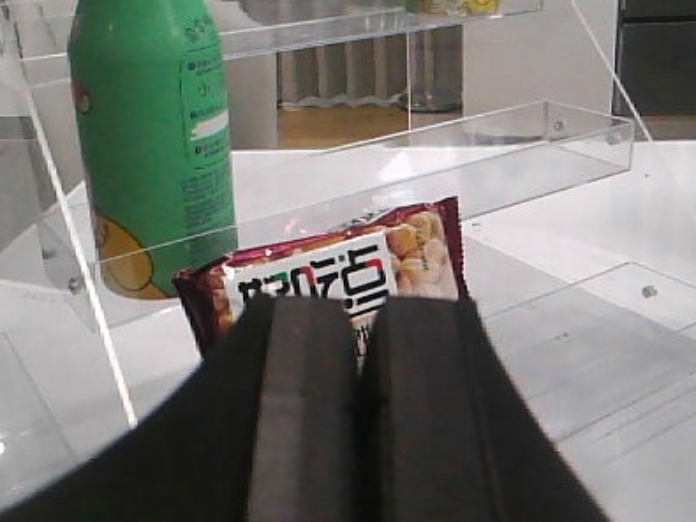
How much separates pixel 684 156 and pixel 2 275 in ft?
2.095

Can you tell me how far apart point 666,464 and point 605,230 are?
30.1 cm

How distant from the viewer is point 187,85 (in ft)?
1.180

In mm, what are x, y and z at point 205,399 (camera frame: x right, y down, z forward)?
(-14, 14, 90)

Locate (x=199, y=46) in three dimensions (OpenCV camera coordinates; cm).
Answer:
(-6.3, -9.0, 35.9)

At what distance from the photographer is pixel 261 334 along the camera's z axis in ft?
0.340

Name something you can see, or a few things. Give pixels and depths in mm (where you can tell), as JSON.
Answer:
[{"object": "clear acrylic shelf", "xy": [330, 9]}, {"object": "green bottle", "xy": [154, 78], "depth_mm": 353}]

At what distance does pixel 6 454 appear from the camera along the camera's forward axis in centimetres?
47.0

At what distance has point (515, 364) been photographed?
522mm

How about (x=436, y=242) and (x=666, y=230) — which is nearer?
(x=436, y=242)

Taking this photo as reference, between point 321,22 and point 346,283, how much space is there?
6.83 inches

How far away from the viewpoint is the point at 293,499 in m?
0.078

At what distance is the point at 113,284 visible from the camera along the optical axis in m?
0.377

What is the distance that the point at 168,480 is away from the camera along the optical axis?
0.250ft

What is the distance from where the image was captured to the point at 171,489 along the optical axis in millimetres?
75

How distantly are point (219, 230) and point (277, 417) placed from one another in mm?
305

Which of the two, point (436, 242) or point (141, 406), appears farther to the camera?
point (141, 406)

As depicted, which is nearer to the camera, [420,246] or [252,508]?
[252,508]
